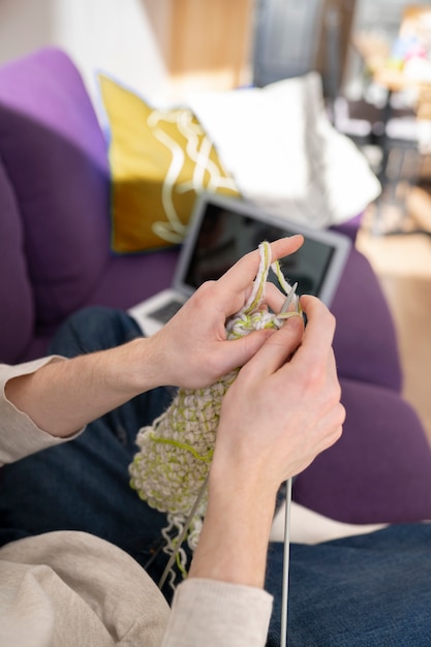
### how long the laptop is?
39 cm

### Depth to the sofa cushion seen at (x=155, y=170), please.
166 cm

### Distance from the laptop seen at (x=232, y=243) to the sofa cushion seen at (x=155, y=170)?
24 cm

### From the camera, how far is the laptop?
152 cm

